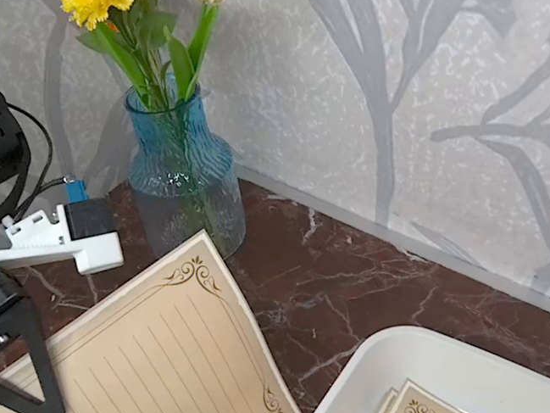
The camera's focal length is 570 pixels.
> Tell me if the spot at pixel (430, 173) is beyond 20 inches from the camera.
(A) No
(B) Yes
B
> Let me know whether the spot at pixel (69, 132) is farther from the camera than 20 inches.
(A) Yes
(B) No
A
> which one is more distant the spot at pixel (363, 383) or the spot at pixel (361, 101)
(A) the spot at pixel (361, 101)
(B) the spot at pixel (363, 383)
A
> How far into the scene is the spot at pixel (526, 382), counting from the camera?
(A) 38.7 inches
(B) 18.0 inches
B
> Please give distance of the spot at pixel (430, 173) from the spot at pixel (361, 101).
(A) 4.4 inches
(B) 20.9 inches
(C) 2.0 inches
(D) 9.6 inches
A
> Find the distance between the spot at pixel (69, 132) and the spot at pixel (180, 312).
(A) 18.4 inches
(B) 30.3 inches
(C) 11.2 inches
A
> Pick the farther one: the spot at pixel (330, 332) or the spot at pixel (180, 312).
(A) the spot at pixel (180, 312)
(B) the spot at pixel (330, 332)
B
